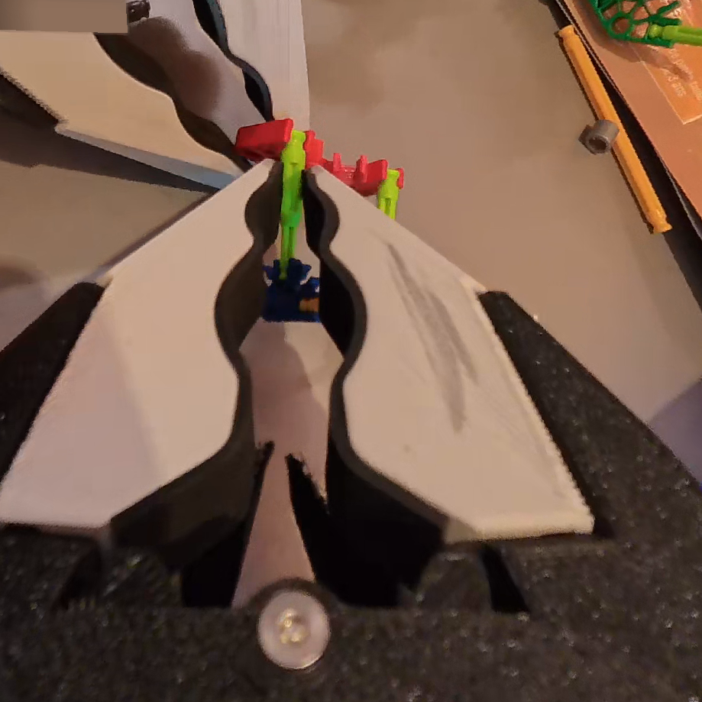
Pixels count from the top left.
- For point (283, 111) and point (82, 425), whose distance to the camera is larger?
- Point (283, 111)
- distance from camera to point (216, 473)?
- Roughly 0.071 m
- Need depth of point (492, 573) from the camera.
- Roughly 0.067 m
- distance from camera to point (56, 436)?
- Roughly 0.073 m
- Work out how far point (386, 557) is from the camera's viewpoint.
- Roughly 0.081 m
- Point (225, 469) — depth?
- Roughly 0.072 m
